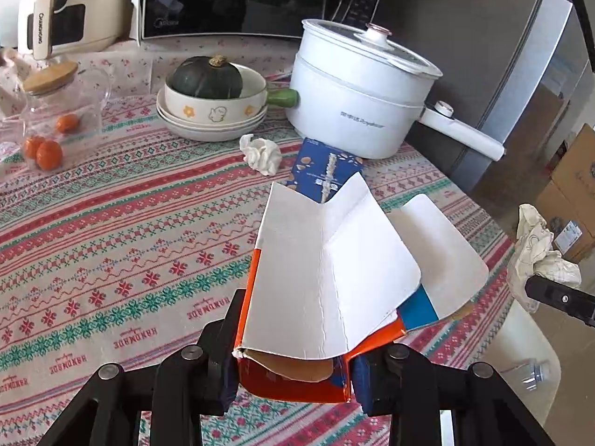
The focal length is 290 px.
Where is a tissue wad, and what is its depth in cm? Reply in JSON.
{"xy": [262, 154], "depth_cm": 35.7}
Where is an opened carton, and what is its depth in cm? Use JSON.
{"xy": [334, 283], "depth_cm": 9.6}
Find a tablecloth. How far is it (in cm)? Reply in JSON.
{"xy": [96, 265], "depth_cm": 22.7}
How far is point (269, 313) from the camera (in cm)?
8.1
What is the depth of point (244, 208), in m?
0.32
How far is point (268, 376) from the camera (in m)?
0.08
